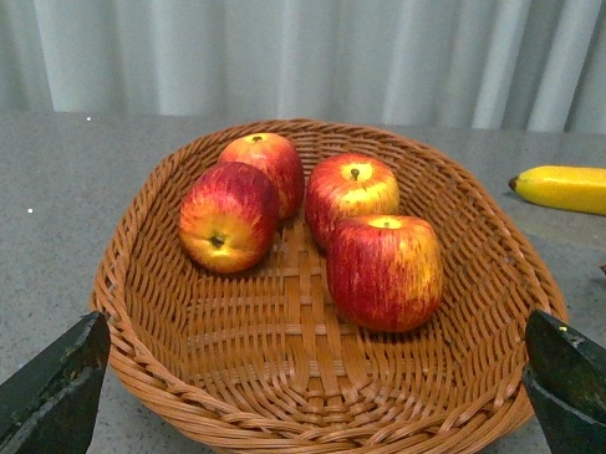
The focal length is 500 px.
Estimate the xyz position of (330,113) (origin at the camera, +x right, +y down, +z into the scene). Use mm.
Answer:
(37, -158, 695)

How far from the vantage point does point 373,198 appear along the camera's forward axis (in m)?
0.340

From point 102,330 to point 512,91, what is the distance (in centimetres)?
68.1

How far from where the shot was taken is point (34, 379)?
0.074 meters

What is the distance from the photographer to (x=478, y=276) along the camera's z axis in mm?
307

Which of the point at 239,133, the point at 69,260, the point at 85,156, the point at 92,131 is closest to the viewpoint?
the point at 69,260

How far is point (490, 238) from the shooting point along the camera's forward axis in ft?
1.018

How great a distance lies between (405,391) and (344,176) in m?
0.152

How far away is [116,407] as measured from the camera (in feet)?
0.832

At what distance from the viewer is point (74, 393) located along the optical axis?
81mm

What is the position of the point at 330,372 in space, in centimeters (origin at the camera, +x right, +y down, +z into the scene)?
(1.4, 7.9, 27.4)

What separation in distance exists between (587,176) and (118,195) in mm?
432

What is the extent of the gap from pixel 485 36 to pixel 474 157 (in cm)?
16.7

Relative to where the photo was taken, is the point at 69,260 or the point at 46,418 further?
the point at 69,260

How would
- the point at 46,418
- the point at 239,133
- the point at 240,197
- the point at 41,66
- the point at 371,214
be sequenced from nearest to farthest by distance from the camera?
1. the point at 46,418
2. the point at 240,197
3. the point at 371,214
4. the point at 239,133
5. the point at 41,66

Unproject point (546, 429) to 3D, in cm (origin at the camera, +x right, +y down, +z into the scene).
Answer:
(4.5, 3.8, 9.6)

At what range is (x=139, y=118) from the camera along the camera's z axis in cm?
64.8

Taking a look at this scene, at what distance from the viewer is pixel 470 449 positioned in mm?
175

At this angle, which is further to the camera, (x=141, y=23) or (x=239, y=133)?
(x=141, y=23)

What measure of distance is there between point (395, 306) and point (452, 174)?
147mm

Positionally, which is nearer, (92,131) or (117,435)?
(117,435)

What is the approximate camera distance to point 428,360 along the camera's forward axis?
285 millimetres

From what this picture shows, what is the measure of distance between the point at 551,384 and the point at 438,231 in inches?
11.04
